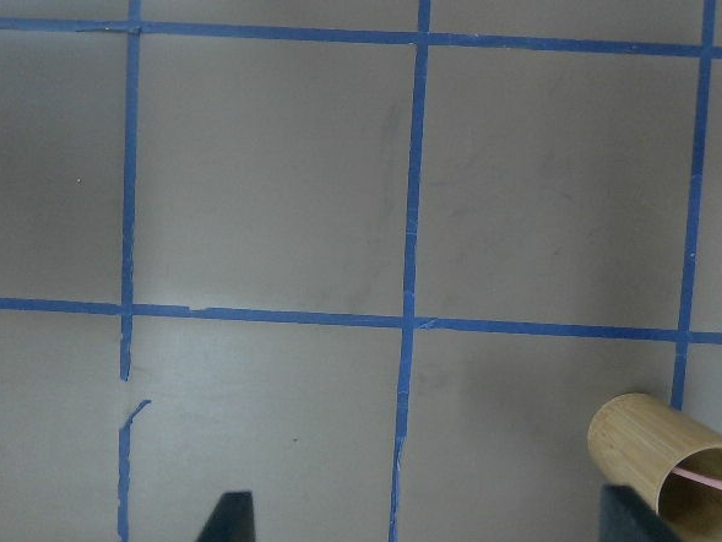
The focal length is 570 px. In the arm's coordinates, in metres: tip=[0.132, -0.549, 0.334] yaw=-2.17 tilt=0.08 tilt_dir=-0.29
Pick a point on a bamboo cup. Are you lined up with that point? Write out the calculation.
Bamboo cup: pixel (641, 438)
Going straight down, the gripper lands at: (405, 352)
Offset right in the picture ≈ 0.172 m
Offset up in the picture ≈ -0.055 m
Picture right, in the arm's axes = (cos(yaw), sin(yaw)) = (cos(-2.17), sin(-2.17)) = (-0.564, -0.826)
Picture up, in the arm's axes = (-sin(yaw), cos(yaw)) = (0.826, -0.564)
Move = offset right × picture right + offset up × picture up = 0.172 × (-0.564, -0.826) + (-0.055) × (0.826, -0.564) = (-0.142, -0.111) m
Goal = tip + move = (0.132, -0.549) + (-0.142, -0.111) = (-0.010, -0.660) m
Distance to move = √((-0.142)² + (-0.111)²) = 0.180 m
Lined up (within 0.02 m)? 0.180 ≥ 0.02, so no
